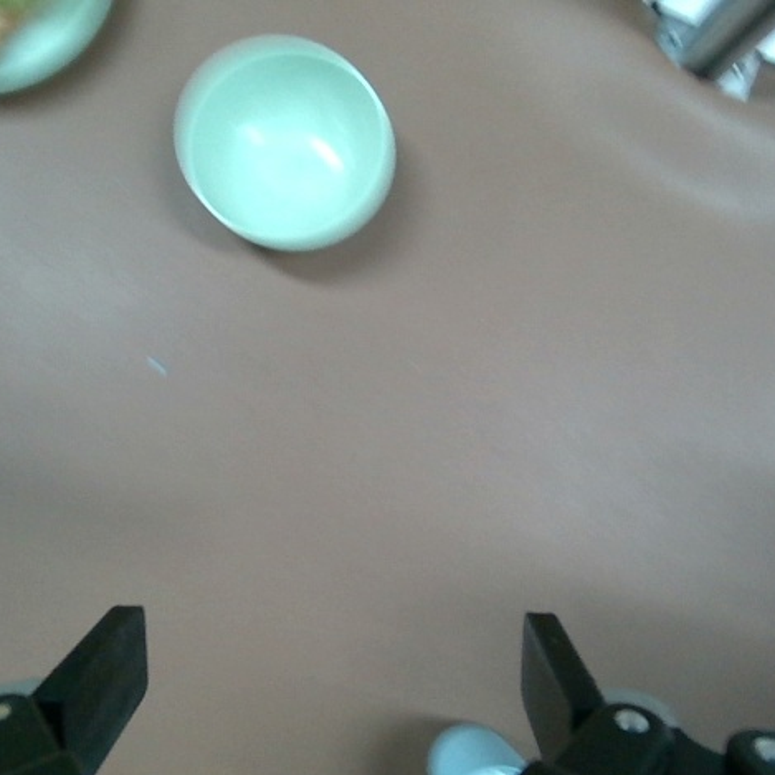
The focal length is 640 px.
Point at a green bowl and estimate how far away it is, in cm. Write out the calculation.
Pixel: (283, 131)
Endpoints: (213, 213), (356, 71)
Apparent size = √((356 - 213)² + (213 - 71)²) = 202 px
Actual size ≈ 13.4 cm
Distance from the camera = focal length × actual size / apparent size = 640 × 13.4 / 202 = 42.5 cm
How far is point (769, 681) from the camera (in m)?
0.472
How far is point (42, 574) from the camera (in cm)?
43.8
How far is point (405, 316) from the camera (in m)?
0.465
